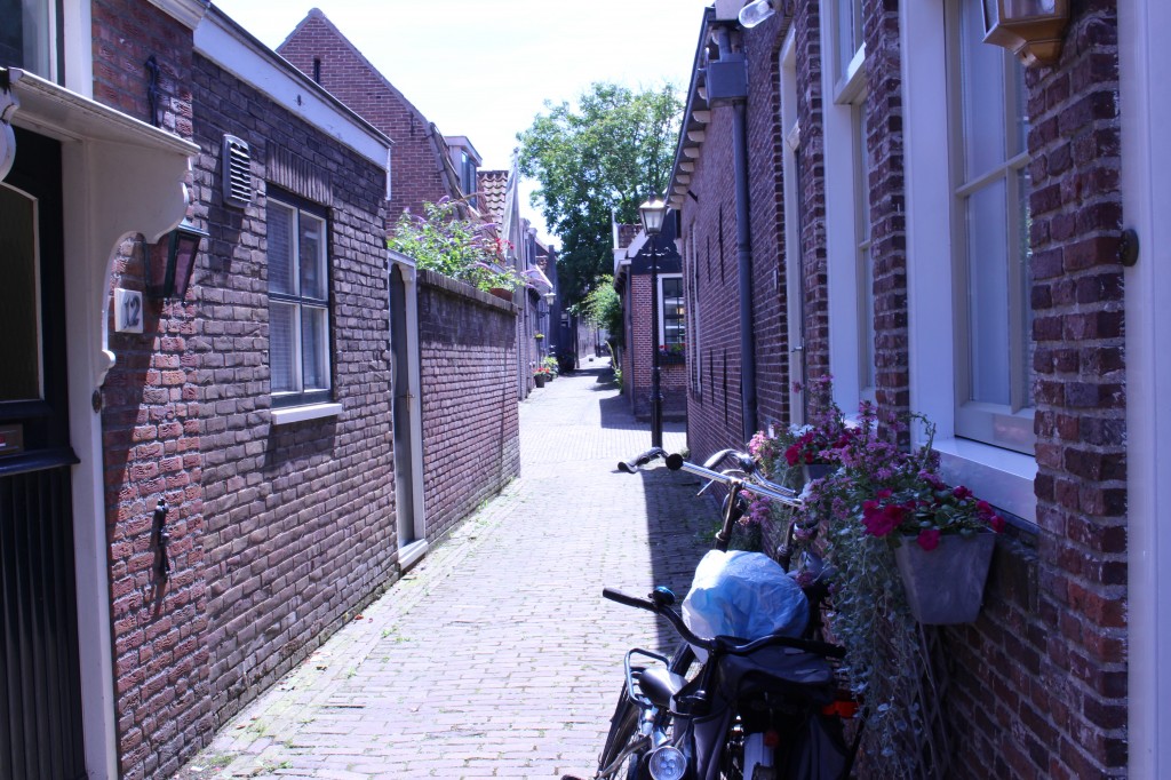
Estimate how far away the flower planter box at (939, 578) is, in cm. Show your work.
Edges: (894, 552), (993, 552)
Real span ≈ 26.7 cm
Span in pixels = 993 - 894 = 99 px
Focal length ≈ 1010 px
Depth = focal length * real span / span in pixels = 1010 * 26.7 / 99 = 272.4 cm
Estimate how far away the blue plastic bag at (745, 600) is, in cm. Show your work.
Edges: (681, 604), (808, 604)
Real span ≈ 39.6 cm
Span in pixels = 808 - 681 = 127 px
Depth = focal length * real span / span in pixels = 1010 * 39.6 / 127 = 314.9 cm
